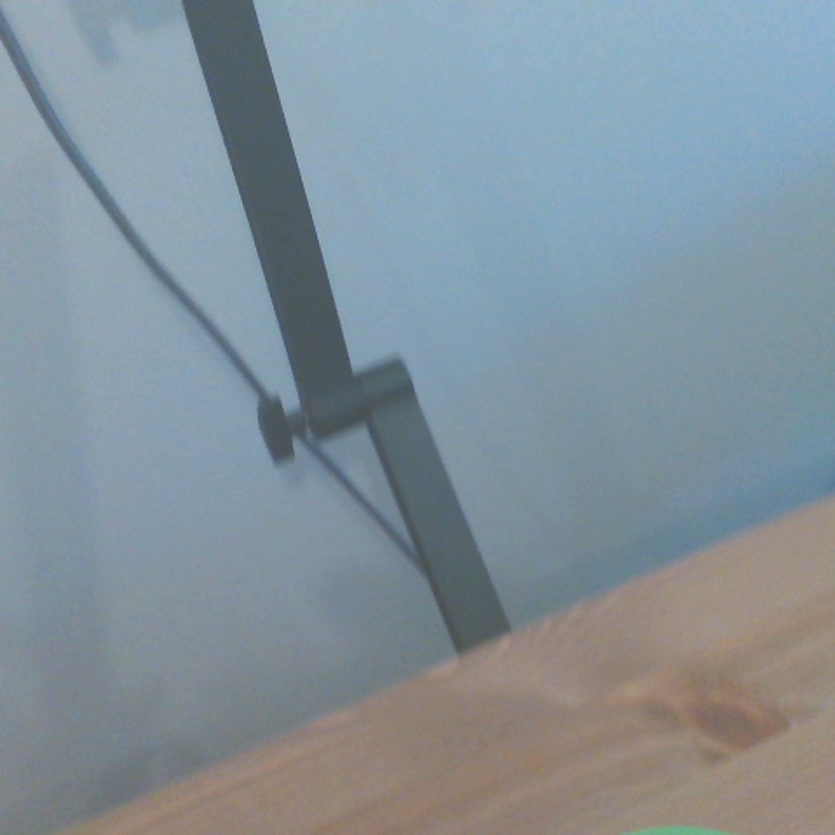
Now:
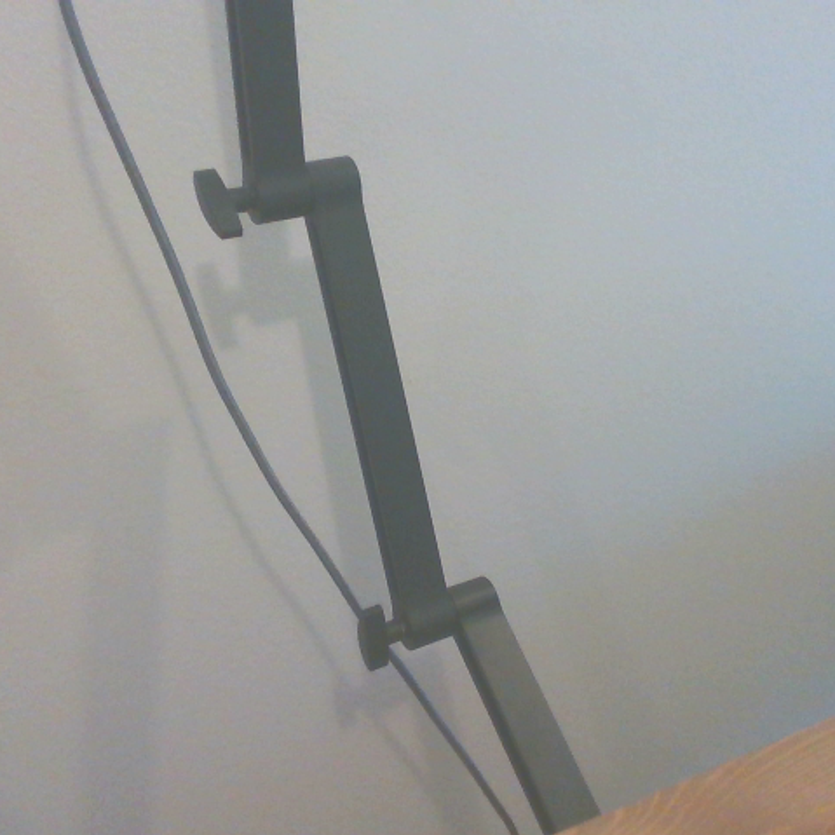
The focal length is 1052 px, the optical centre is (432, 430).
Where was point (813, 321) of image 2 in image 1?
[832, 64]
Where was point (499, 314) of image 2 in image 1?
[454, 69]
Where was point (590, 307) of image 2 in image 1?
[563, 57]
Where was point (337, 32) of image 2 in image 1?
out of view
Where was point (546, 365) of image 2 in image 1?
[511, 127]
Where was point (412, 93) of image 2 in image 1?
out of view
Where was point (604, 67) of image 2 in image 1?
out of view
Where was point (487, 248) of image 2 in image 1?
out of view
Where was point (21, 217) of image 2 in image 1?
out of view
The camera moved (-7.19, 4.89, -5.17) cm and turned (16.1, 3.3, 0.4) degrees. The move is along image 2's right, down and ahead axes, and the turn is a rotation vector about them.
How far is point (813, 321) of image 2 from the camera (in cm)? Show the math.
Match in image 1: (832, 64)
Lens distortion: small
Corrected for the turn = (832, 64) rotated by (-16.1, -3.3, -0.4) degrees = (743, 375)
Shift in x = 743 − 813 = -70 px
Pixels from centre = 743 − 432 = 311 px
Depth = (focal length × move right − pixels from centre × move ahead) / shift = (1052 × (-7.19) − 311 × (-5.17)) / (-70) = (-7563.88 − (-1607.87)) / (-70) = -5956.01 / (-70) = 85.1 cm
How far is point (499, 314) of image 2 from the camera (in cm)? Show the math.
Match in image 1: (454, 69)
Lens distortion: small
Corrected for the turn = (454, 69) rotated by (-16.1, -3.3, -0.4) degrees = (392, 378)
Shift in x = 392 − 499 = -107 px
Pixels from centre = 392 − 432 = -40 px
Depth = (focal length × move right − pixels from centre × move ahead) / shift = (1052 × (-7.19) − (-40) × (-5.17)) / (-107) = (-7563.88 − 206.8) / (-107) = -7770.68 / (-107) = 72.6 cm
